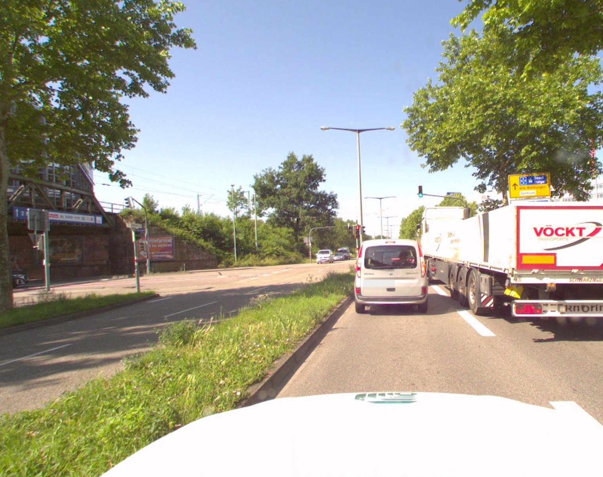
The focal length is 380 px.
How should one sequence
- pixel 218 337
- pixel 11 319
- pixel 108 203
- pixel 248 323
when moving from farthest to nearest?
1. pixel 108 203
2. pixel 11 319
3. pixel 248 323
4. pixel 218 337

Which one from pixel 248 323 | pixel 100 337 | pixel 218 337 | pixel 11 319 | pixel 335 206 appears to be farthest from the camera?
pixel 335 206

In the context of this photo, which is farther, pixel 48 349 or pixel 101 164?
pixel 101 164

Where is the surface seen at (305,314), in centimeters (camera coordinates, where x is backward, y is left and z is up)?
(-719, -13, -139)

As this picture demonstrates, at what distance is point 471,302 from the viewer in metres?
8.34

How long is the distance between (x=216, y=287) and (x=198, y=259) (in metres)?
27.1

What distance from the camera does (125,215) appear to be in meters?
46.6

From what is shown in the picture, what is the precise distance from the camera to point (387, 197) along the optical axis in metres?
62.0

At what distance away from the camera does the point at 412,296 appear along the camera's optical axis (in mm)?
8376

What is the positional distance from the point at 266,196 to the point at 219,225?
25911mm

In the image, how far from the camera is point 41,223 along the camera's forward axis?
25193mm

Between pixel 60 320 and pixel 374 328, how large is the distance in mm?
9070

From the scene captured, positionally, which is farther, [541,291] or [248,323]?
[541,291]

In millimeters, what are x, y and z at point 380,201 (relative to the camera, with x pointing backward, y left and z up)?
(-62245, -13387, 6134)

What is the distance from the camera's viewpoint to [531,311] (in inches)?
217

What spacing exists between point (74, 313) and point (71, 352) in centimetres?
610

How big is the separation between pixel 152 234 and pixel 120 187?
3064 centimetres

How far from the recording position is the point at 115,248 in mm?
45774

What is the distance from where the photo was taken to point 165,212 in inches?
2032

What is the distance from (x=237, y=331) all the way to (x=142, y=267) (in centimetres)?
4336

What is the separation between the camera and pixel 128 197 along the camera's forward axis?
33.0 meters

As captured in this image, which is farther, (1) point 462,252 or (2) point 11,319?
(2) point 11,319

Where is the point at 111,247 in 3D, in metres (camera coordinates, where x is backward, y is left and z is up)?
(-45.63, 19.29, -0.99)
